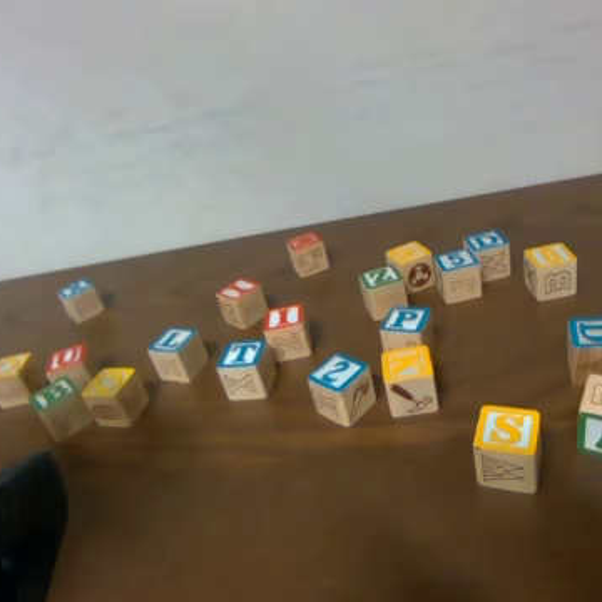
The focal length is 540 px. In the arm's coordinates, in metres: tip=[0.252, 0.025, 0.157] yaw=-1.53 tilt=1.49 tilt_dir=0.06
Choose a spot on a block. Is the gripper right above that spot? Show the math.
Block: at (509, 425)
Going straight down, the gripper lands: below the picture
Error right in the picture ≈ 0.062 m
Error up in the picture ≈ 0.143 m
Picture right, in the arm's axes = (cos(yaw), sin(yaw)) = (cos(-1.53), sin(-1.53)) = (0.041, -0.999)
Picture up, in the arm's axes = (-sin(yaw), cos(yaw)) = (0.999, 0.041)
Move = error right * picture right + error up * picture up = 0.062 * (0.041, -0.999) + 0.143 * (0.999, 0.041) = (0.145, -0.056) m
Goal = tip + move = (0.252, 0.025) + (0.145, -0.056) = (0.397, -0.031) m
Distance to move = sqrt(0.145^2 + (-0.056)^2) = 0.155 m
Lined up (within 0.02 m)? 0.155 >= 0.02, so no
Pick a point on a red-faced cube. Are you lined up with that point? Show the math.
Red-faced cube: at (286, 331)
Going straight down, the gripper lands: below the picture
Error right in the picture ≈ -0.065 m
Error up in the picture ≈ 0.272 m
Picture right, in the arm's axes = (cos(yaw), sin(yaw)) = (cos(-1.53), sin(-1.53)) = (0.041, -0.999)
Picture up, in the arm's axes = (-sin(yaw), cos(yaw)) = (0.999, 0.041)
Move = error right * picture right + error up * picture up = -0.065 * (0.041, -0.999) + 0.272 * (0.999, 0.041) = (0.269, 0.076) m
Goal = tip + move = (0.252, 0.025) + (0.269, 0.076) = (0.521, 0.101) m
Distance to move = sqrt(0.269^2 + 0.076^2) = 0.280 m
Lined up (within 0.02 m)? 0.280 >= 0.02, so no
